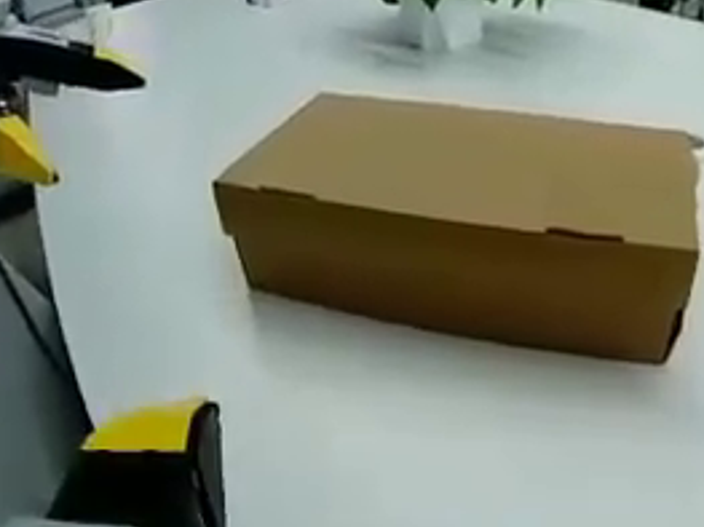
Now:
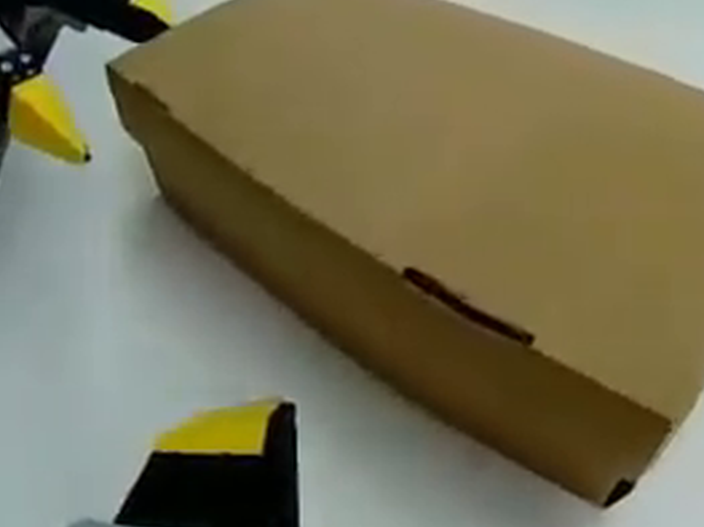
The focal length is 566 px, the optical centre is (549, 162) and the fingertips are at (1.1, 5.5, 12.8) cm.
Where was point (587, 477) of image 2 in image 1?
[645, 343]
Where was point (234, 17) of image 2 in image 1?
[292, 134]
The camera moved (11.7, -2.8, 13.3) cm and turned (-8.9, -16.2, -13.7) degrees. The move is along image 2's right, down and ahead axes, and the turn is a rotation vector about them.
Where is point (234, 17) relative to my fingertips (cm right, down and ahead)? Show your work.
In image 1: (292, 134)
Lens distortion: too large to triangulate
Depth by eye ≈ 26.3 cm
Right of the camera ≈ -16.9 cm
Down from the camera ≈ -7.8 cm
Offset = (right, down, depth) − fingertips = (-16.9, -7.8, 26.3) − (1.1, 5.5, 12.8) = (-18.0, -13.3, 13.5) cm
Between the fingers? no
